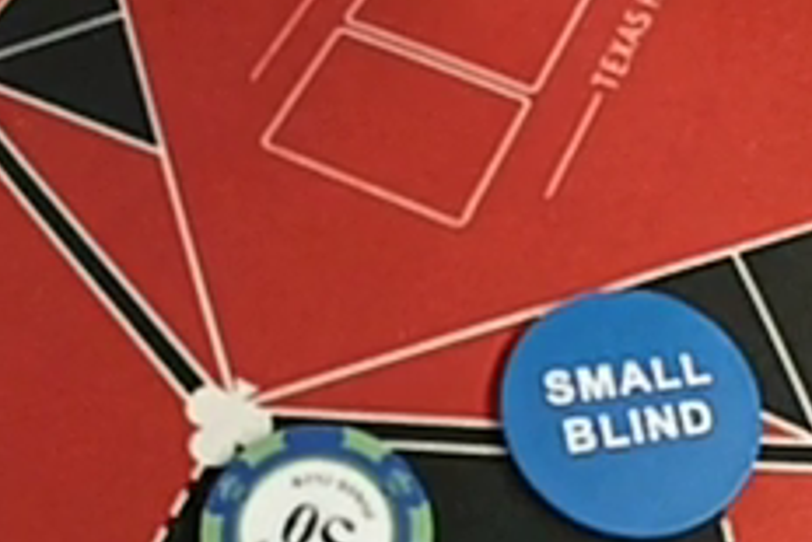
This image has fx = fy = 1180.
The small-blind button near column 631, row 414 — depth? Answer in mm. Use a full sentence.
The camera is separated from the small-blind button near column 631, row 414 by 211 millimetres.
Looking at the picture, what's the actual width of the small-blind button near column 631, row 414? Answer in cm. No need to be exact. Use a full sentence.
For the small-blind button near column 631, row 414, the width is 5 centimetres.
